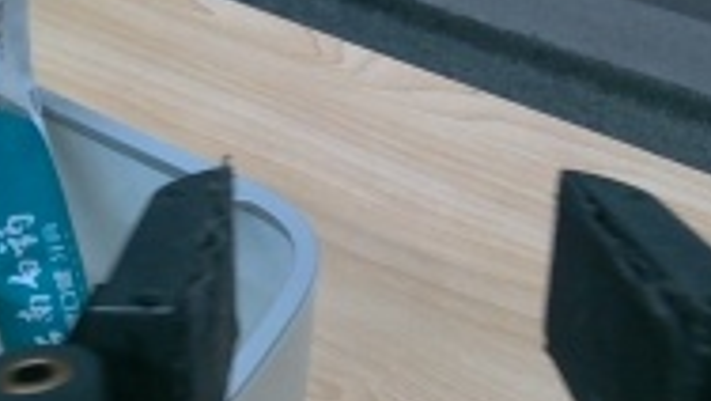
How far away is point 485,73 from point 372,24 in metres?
0.231

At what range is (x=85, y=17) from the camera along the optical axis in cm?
44.9

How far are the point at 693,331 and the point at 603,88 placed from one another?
1371 mm

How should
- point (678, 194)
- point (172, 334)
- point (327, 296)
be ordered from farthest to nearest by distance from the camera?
point (678, 194) → point (327, 296) → point (172, 334)

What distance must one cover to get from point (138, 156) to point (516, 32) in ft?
4.243

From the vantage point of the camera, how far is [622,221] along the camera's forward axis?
0.276 feet

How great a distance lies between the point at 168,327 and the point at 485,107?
361 millimetres

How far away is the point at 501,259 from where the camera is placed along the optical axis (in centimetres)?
35.2

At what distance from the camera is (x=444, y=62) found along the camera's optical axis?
1412 millimetres

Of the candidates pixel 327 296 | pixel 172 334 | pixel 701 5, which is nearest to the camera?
pixel 172 334

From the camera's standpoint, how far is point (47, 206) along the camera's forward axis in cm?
22.3

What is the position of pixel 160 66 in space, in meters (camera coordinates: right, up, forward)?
(-0.102, 0.070, 0.425)

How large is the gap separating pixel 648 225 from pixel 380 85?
1.135ft

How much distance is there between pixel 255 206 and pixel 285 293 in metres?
0.029

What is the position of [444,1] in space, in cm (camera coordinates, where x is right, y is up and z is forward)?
(16.1, 36.3, 150.2)

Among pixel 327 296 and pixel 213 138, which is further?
pixel 213 138

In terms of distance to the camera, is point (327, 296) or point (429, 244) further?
point (429, 244)

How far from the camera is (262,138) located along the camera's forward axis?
1.290 ft

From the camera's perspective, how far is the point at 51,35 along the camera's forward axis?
0.438 m

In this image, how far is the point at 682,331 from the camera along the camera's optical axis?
7.0 centimetres

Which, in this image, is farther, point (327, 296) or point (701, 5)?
point (701, 5)

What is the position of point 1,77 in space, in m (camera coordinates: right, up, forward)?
(-0.092, 0.032, 0.209)

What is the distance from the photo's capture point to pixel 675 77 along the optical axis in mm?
1383
